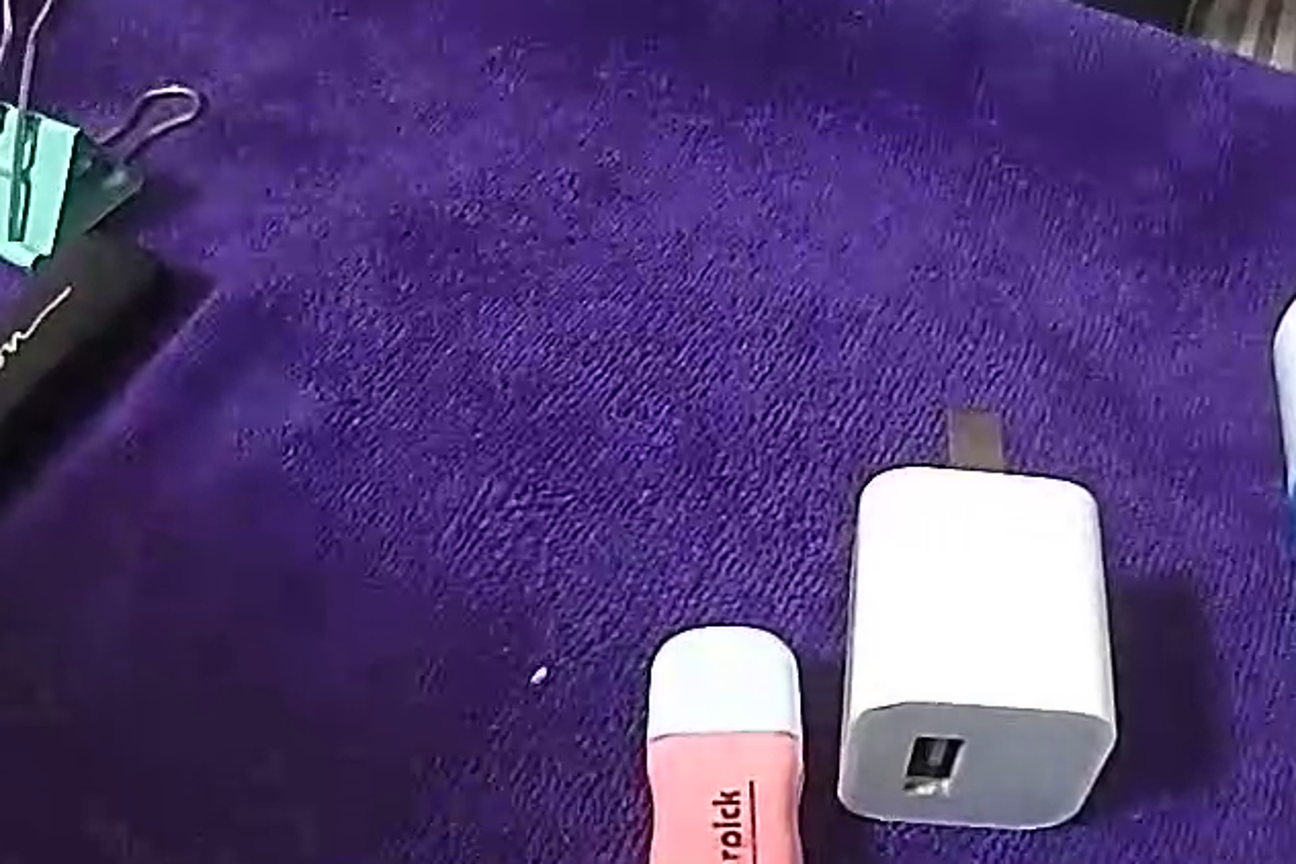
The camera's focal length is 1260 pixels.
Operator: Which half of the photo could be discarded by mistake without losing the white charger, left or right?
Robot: left
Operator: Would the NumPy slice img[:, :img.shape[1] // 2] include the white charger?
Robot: no
